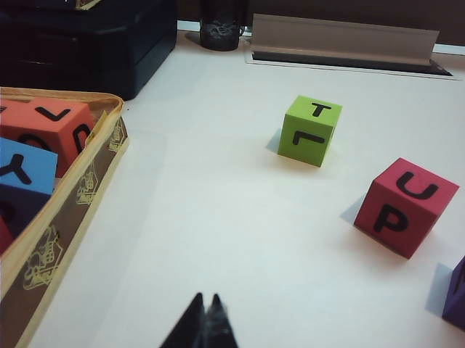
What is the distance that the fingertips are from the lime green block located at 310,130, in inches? Around 10.4 inches, I'd say.
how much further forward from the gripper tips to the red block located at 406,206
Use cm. 14.1 centimeters in the pointing direction.
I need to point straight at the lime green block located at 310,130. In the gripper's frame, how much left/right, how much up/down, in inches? It's 3.1 inches right and 1.7 inches down in the gripper's frame.
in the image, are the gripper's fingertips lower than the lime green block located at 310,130 Yes.
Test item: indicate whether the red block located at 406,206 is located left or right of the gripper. Easy: right.
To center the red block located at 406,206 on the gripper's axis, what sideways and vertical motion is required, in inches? To center the red block located at 406,206 on the tool axis, the gripper moves 5.2 inches right and 2.4 inches down.
